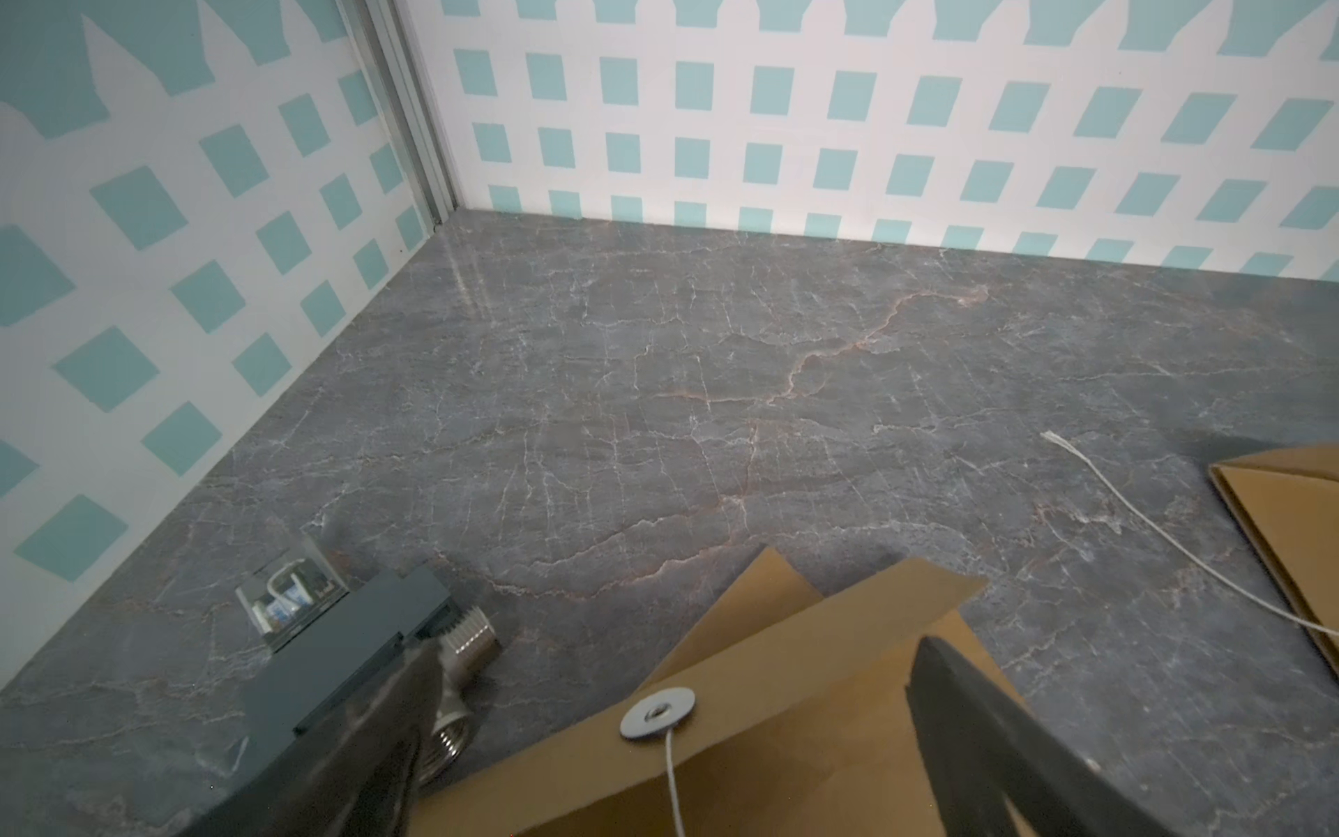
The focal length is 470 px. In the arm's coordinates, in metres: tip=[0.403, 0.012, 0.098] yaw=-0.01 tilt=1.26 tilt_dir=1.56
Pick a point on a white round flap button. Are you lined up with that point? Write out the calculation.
White round flap button: pixel (662, 707)
Going straight down, the gripper lands at: (676, 736)
Error right in the image ≈ -0.004 m
Error up in the image ≈ 0.010 m
Image right, in the arm's axes = (cos(yaw), sin(yaw)) = (cos(-0.01), sin(-0.01)) = (1.000, -0.010)
Image up, in the arm's axes = (-sin(yaw), cos(yaw)) = (0.010, 1.000)
Move = error right * image right + error up * image up = -0.004 * (1.000, -0.010) + 0.010 * (0.010, 1.000) = (-0.004, 0.010) m
New position = tip + move = (0.403, 0.012) + (-0.004, 0.010) = (0.399, 0.022) m
Distance to move = sqrt((-0.004)^2 + 0.010^2) = 0.011 m
Lined up (within 0.02 m)? 0.011 < 0.02, so yes
